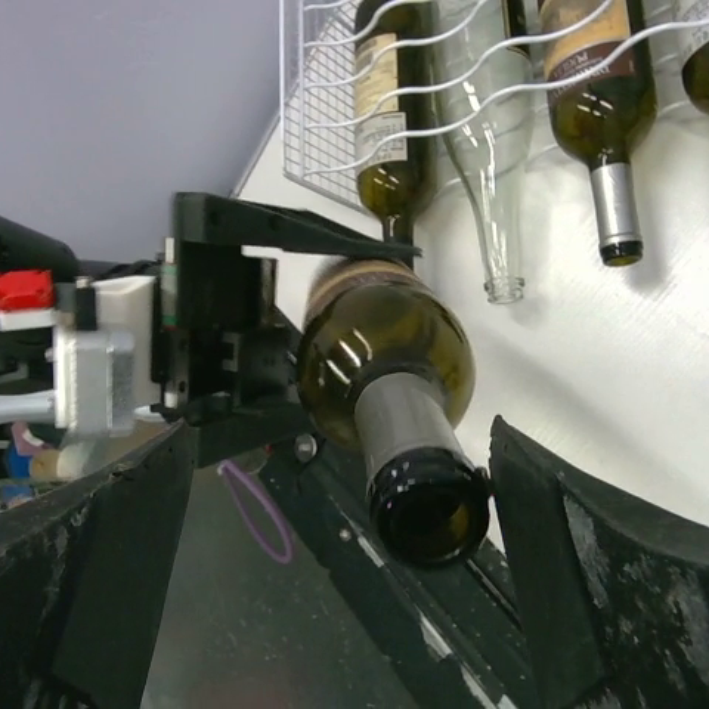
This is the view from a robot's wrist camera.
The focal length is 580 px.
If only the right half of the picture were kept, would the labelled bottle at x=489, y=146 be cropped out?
no
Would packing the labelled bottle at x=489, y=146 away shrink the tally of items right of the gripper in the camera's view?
yes
